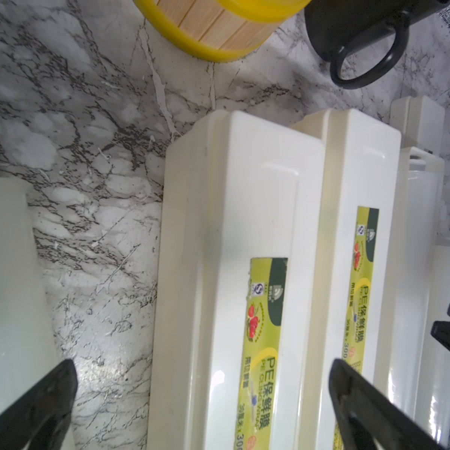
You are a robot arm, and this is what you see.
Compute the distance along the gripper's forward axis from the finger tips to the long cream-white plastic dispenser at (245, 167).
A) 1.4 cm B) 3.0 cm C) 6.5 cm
C)
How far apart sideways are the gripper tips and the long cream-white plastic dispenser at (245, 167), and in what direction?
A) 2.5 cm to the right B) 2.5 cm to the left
A)
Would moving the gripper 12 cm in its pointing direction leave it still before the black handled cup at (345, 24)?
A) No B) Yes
B)
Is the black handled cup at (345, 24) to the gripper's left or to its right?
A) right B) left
A)
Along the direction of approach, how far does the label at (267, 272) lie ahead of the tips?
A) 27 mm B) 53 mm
B)
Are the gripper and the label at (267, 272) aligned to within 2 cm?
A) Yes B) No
B)
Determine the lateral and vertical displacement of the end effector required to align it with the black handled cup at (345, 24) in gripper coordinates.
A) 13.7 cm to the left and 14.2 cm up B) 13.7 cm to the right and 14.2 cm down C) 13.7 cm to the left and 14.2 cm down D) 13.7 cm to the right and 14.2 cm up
D)
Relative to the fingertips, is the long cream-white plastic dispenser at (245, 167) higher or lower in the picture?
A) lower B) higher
B)
